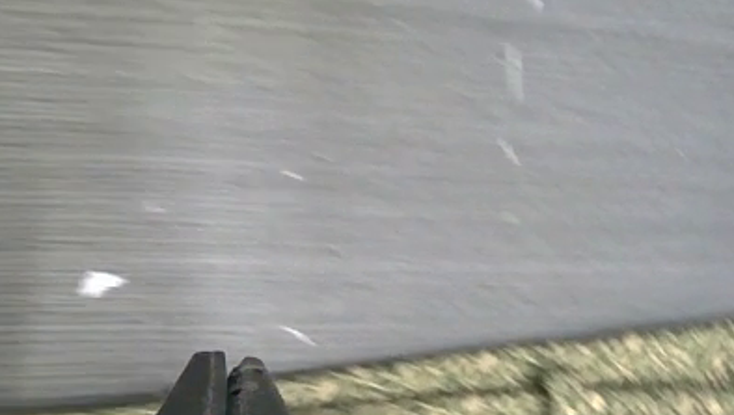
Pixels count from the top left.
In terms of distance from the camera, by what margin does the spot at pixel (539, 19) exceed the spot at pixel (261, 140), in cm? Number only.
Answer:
4.1
